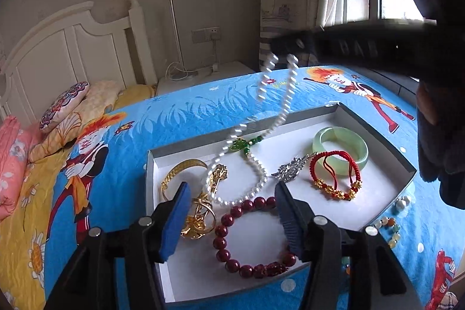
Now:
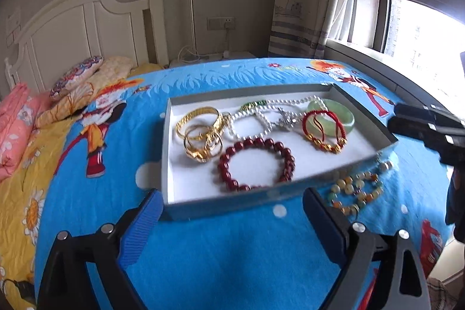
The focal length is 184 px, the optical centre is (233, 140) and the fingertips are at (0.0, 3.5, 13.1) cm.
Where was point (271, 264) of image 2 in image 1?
out of view
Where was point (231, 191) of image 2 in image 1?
[232, 274]
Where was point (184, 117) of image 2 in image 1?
[169, 172]
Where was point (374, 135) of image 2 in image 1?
[391, 166]
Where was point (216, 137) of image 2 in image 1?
[206, 205]
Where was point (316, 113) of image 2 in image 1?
[326, 155]
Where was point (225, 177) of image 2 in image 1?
[224, 257]
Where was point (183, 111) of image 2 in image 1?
[168, 163]
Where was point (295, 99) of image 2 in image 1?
[297, 129]
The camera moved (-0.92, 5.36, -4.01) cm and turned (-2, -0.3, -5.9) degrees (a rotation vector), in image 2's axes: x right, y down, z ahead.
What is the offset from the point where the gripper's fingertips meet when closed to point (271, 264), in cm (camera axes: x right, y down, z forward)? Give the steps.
In image 1: out of view, so can't triangulate
Depth by eye ≈ 11.6 cm
Right of the camera ≈ 2.9 cm
Down from the camera ≈ 9.5 cm
From the fingertips = (right, down, depth) - fingertips = (2.9, 9.5, 11.6) - (0.0, 3.5, 13.1) = (2.9, 6.0, -1.5) cm
Between the fingers? no
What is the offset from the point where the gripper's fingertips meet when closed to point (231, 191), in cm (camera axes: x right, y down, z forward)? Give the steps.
In image 1: (232, 274)
Lens distortion: too large to triangulate
Depth by eye ≈ 16.0 cm
Right of the camera = (x - centre x) × depth / focal length = (231 - 233) × 16.0 / 184 = -0.2 cm
Down from the camera = (y - centre y) × depth / focal length = (191 - 140) × 16.0 / 184 = 4.4 cm
From the fingertips = (right, down, depth) - fingertips = (-0.2, 4.4, 16.0) - (0.0, 3.5, 13.1) = (-0.2, 0.9, 2.9) cm
Between the fingers? no
